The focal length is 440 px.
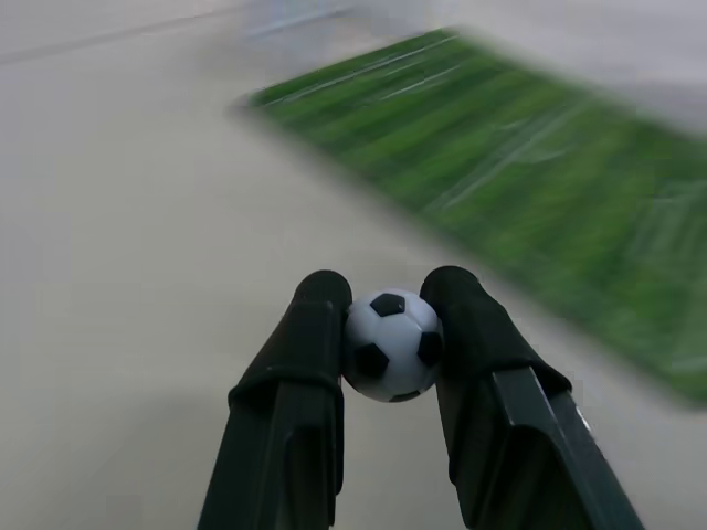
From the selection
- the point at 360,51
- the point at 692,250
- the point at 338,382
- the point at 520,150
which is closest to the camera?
the point at 338,382

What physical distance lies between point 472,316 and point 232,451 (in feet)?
0.140

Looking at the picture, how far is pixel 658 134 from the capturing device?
0.731 ft

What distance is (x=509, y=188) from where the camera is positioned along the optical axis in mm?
179

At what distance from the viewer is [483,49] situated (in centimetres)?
27.8

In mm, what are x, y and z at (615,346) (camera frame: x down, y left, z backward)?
(24, -79, -130)

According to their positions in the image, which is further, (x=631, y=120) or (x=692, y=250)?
(x=631, y=120)

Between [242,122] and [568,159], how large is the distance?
0.150 meters

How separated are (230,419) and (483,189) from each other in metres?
0.146

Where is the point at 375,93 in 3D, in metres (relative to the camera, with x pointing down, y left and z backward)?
(-0.089, -0.011, -0.223)

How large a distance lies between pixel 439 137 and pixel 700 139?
5.62 inches

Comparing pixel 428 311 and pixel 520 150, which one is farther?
pixel 520 150

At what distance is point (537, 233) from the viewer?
6.38 inches

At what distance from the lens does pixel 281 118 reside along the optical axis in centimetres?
20.1

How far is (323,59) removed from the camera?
246mm

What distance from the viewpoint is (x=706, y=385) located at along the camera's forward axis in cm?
12.3

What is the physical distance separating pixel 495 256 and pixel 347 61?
156 millimetres

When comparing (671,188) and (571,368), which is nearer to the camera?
(571,368)

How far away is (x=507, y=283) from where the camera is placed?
144mm

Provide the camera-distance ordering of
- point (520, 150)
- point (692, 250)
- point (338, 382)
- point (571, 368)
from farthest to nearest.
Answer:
1. point (520, 150)
2. point (692, 250)
3. point (571, 368)
4. point (338, 382)

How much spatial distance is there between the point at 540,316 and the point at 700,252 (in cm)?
7.9

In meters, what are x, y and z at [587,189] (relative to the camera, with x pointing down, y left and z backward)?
(-0.033, -0.099, -0.183)

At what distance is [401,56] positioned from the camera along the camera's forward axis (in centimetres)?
25.6
